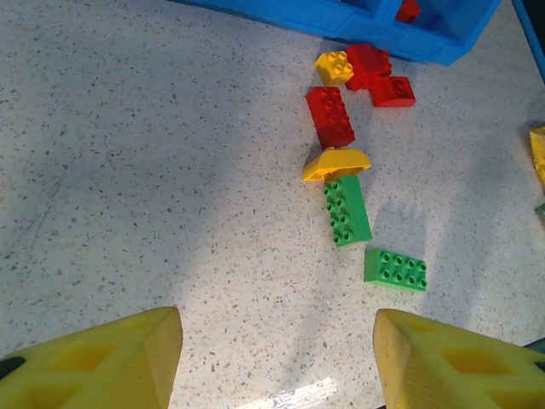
Q: Which is closer to the gripper's fingertips, the long green brick at (347, 210) or the small yellow brick at (334, 66)?
A: long green brick
Q: From the wrist camera's view, toward which side should the flat green brick at (395, 269) be moved to get in line with the gripper?
A: left
Q: Which way should the gripper move sideways to get away from the long red brick at (330, 116), left or right?
A: left
Q: Please state whether the long red brick at (330, 116) is down or up from the long green brick at (347, 210) in the image frame.
A: up
